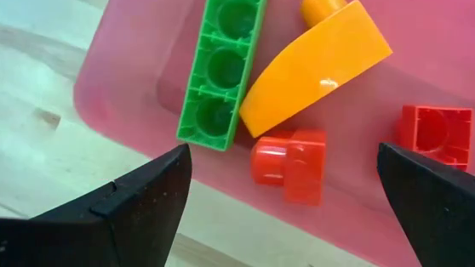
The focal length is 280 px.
### If the column index for the long green block near (225, 50) were accidentally copied from the orange curved block near (314, 58), would it be too small or too large, with columns numbered left to right?
A. too large B. too small
A.

### Would pushing the orange curved block near (314, 58) to the left, as seen from the camera, move it toward the long green block near (225, 50)?
A. no B. yes
B.

